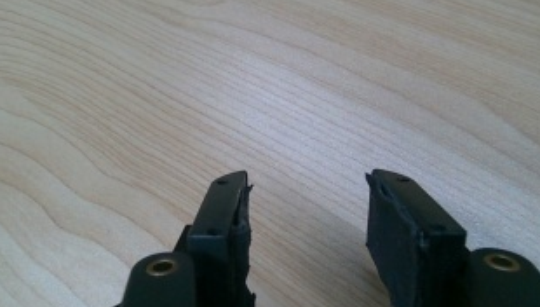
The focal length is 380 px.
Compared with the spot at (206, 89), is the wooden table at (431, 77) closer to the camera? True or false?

True.

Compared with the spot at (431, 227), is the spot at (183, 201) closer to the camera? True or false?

False.

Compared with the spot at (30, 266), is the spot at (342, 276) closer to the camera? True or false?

True.

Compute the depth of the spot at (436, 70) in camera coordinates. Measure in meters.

About 0.148m.

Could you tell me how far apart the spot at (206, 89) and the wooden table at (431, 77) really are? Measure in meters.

About 0.093m.

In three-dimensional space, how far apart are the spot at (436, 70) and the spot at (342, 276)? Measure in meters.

About 0.088m.

